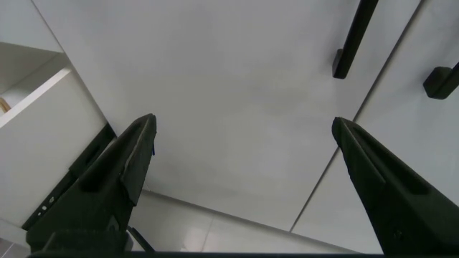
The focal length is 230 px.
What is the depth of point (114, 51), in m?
0.32
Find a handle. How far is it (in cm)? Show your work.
Pixel: (440, 83)
Endpoints: (441, 67), (441, 99)
Size in pixels = 99 - 67 = 32 px
Actual size ≈ 2.9 cm
Depth = focal length * actual size / size in pixels = 230 * 2.9 / 32 = 20.8 cm
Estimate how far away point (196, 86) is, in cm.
32.7
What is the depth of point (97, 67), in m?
0.35
